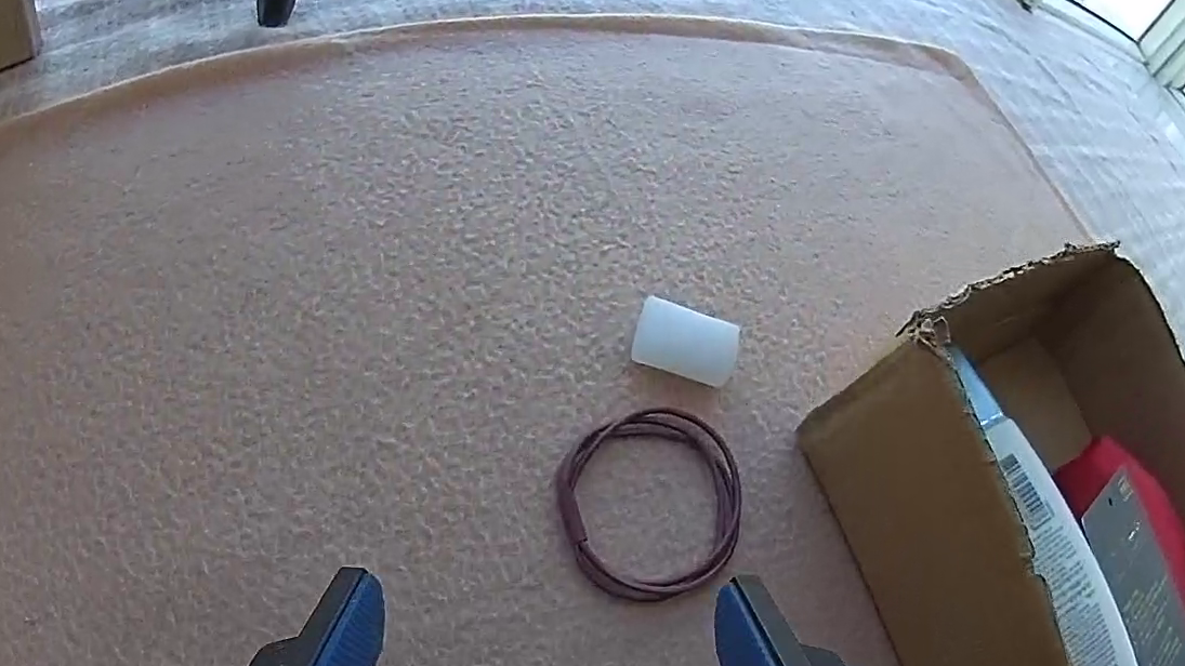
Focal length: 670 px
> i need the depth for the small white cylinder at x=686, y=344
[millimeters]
184 millimeters
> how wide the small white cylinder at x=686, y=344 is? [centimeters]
1.9 centimeters
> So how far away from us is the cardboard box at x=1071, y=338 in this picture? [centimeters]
22.2 centimeters
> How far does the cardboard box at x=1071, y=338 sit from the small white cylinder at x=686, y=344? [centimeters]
19.1 centimeters
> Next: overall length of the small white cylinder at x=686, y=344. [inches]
1.2 inches
